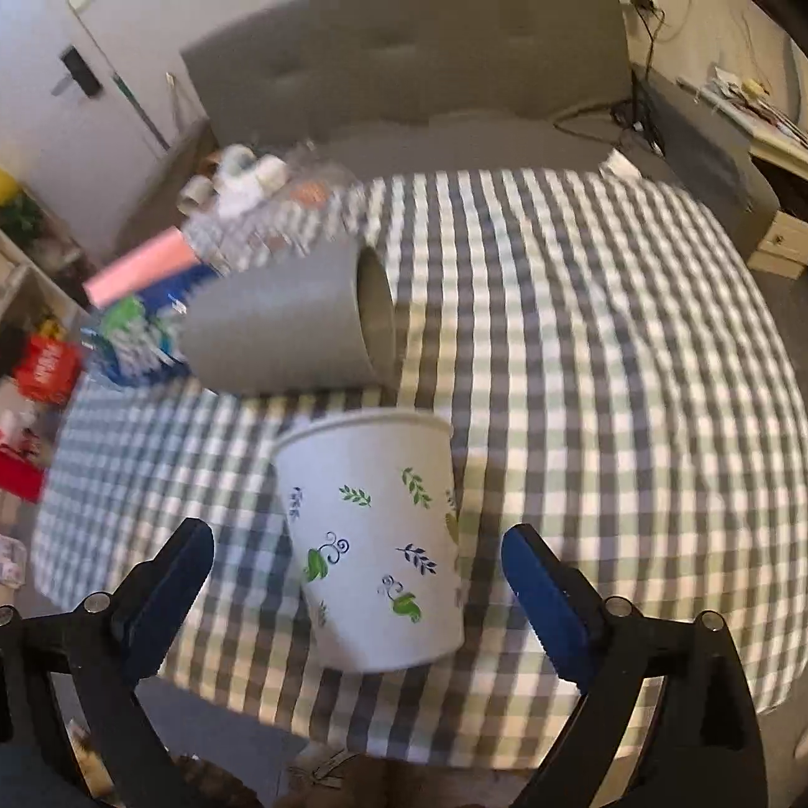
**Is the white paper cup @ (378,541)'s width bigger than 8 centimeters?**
Nope.

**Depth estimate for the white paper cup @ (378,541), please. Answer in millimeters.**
111 millimeters.

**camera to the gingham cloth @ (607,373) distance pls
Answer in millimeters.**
169 millimeters.

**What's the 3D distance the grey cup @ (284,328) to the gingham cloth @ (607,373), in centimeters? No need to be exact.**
16 centimeters.

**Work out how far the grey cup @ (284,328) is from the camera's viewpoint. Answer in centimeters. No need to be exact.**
16 centimeters.

